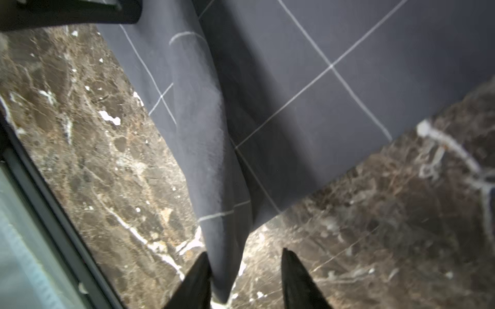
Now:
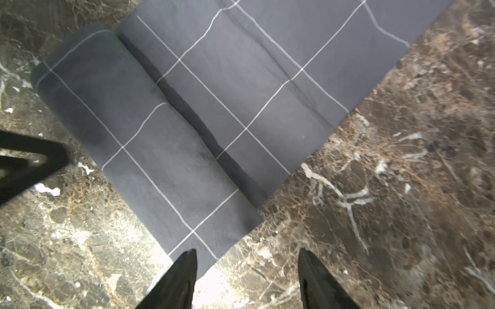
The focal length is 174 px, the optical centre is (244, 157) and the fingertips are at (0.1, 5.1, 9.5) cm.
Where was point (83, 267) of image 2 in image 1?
[142, 196]
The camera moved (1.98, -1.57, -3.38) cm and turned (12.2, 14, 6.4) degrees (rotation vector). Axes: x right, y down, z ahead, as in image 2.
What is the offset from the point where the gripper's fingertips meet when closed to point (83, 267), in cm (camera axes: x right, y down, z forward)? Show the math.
Same point in image 1: (142, 196)
Lens distortion: small
Without the rotation = (142, 196) rotated by (-12.2, -14, -6.4) degrees = (69, 269)
Disparity in x = 69 - 83 = -14 px
Pixels from centre = 69 - 244 = -175 px
Depth = (focal length · move right - pixels from centre · move ahead) / disparity = (174 · 1.98 - (-175) · (-3.38)) / (-14) = (344.52 - 591.5) / (-14) = -246.98 / (-14) = 17.6 cm
Right of the camera ≈ -16.4 cm
Down from the camera ≈ 10.5 cm
From the fingertips = (right, down, depth) - fingertips = (-16.4, 10.5, 17.6) - (0.1, 5.1, 9.5) = (-16.5, 5.4, 8.1) cm
If I closed now, would that point be between the fingertips? no
